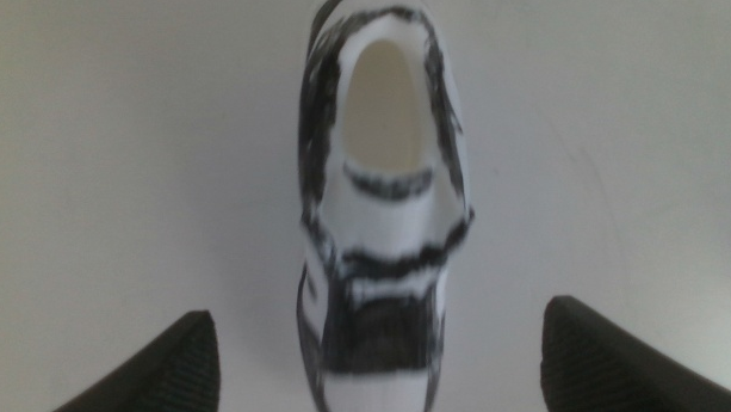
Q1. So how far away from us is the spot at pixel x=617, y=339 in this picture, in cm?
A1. 9.6 centimetres

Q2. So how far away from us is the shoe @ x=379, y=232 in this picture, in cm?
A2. 16.1 centimetres

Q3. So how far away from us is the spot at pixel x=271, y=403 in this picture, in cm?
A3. 23.1 centimetres

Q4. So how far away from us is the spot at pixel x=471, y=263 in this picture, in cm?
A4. 22.7 centimetres

